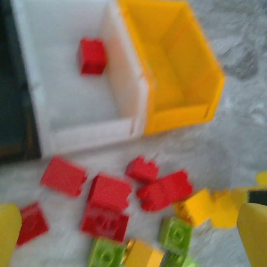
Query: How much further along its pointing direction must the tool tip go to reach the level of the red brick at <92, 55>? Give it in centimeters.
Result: 23.6
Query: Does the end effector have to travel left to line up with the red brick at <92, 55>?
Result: Yep
